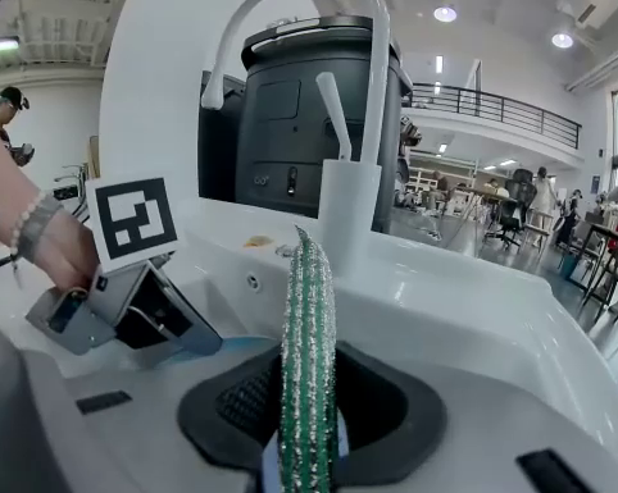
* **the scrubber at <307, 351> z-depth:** 2.9 inches
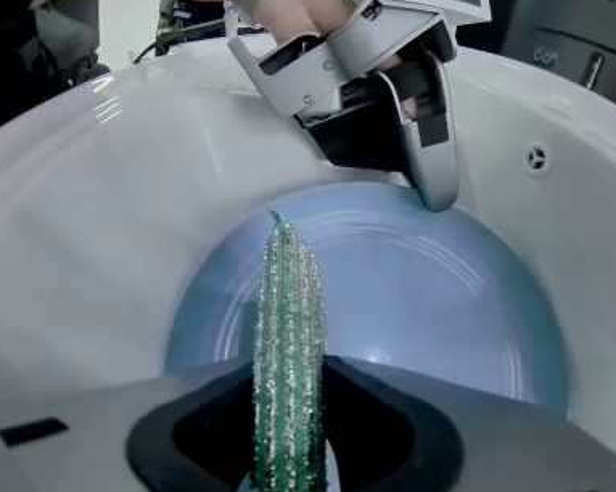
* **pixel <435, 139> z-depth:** 5.0 inches
